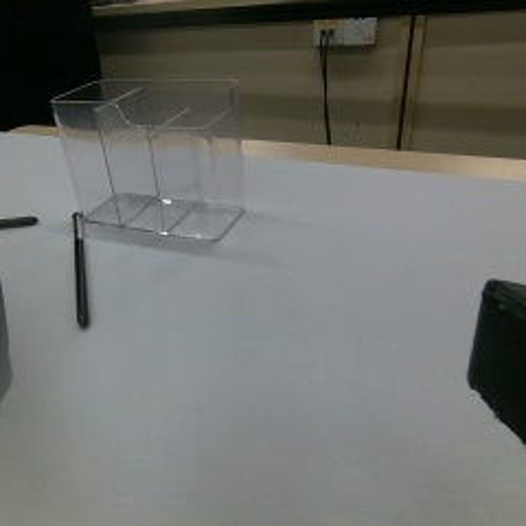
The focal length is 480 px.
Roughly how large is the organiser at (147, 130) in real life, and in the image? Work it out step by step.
True size ≈ 13.3 cm
Opposite edges: (66, 159), (242, 159)
Size in pixels = 242 - 66 = 176 px
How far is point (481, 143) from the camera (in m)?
1.343
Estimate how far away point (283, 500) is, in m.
0.178
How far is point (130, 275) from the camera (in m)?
0.321
